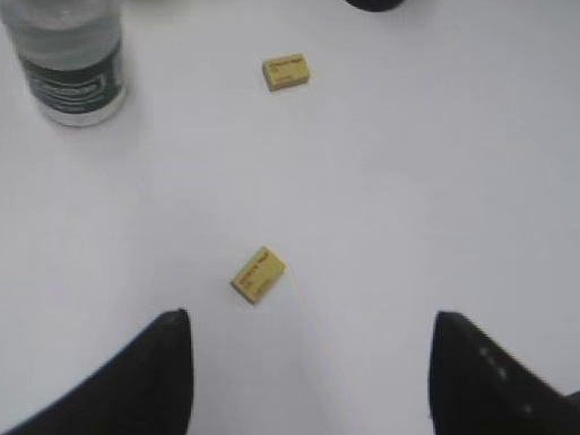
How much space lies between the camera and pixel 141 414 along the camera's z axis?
90 millimetres

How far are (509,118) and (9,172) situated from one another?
0.33 meters

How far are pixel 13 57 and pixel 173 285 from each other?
0.17 metres

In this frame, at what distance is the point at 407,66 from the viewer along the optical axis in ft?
1.27

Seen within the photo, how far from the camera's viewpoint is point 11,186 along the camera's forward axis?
0.32 meters

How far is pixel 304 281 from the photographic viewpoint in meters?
0.33

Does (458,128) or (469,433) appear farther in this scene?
(458,128)

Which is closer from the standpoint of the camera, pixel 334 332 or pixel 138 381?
pixel 138 381

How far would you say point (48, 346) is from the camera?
30.3cm

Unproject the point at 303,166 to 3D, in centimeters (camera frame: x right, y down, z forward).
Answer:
(0.9, -3.2, 35.2)

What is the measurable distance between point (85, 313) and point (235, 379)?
0.09 m

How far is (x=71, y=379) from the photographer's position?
0.30 meters

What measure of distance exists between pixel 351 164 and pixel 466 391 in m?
0.27

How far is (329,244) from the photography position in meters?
0.34

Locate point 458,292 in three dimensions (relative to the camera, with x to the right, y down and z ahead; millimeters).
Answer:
(106, 47, 350)

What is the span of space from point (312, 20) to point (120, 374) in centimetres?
33.6

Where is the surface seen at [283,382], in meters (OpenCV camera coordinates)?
(-0.004, 0.093, 0.316)

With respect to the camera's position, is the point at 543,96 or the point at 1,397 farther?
the point at 543,96

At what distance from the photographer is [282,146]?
354 mm

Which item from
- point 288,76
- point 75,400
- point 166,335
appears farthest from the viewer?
point 288,76

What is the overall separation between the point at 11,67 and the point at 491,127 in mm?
316

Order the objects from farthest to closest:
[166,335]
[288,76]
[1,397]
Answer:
[288,76] > [1,397] > [166,335]

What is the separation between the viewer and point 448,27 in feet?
1.32
